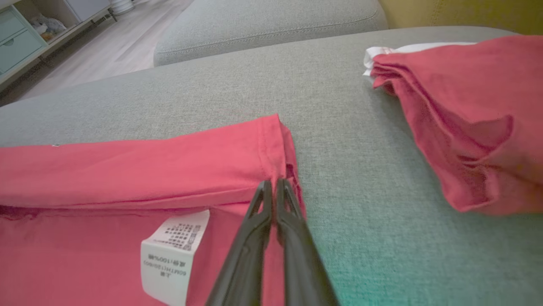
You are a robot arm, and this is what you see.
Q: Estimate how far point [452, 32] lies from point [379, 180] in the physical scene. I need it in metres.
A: Straight-line distance, point [379, 180] to point [452, 32]: 0.269 metres.
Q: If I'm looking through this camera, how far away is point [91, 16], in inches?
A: In camera coordinates, point [91, 16] has a depth of 78.3 inches.
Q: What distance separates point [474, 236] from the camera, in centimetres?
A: The distance from the camera to point [474, 236] is 10.6 centimetres.
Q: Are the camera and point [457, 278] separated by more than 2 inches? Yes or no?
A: Yes
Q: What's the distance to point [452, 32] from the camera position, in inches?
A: From the lens, point [452, 32] is about 9.9 inches away.
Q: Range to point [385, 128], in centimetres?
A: Point [385, 128] is at a depth of 15.5 centimetres.
